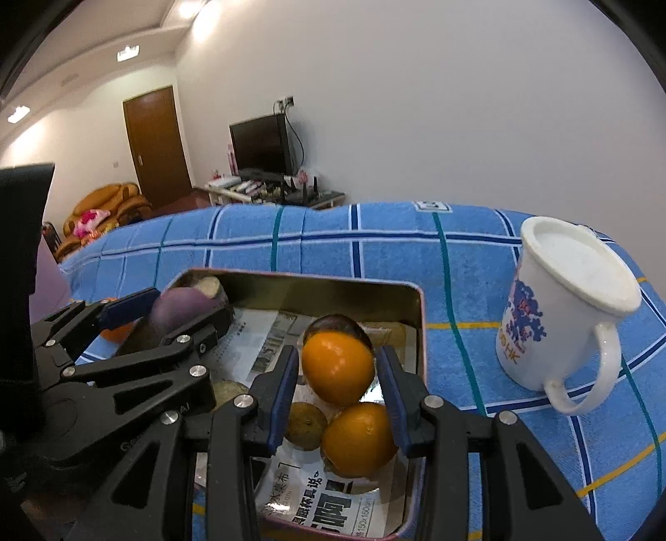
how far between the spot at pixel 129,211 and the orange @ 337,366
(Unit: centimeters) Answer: Around 353.2 centimeters.
